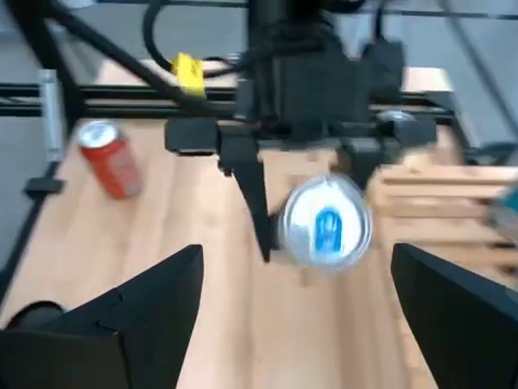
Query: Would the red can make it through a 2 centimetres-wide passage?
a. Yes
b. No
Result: b
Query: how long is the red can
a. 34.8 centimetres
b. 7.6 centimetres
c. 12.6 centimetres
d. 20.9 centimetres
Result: c
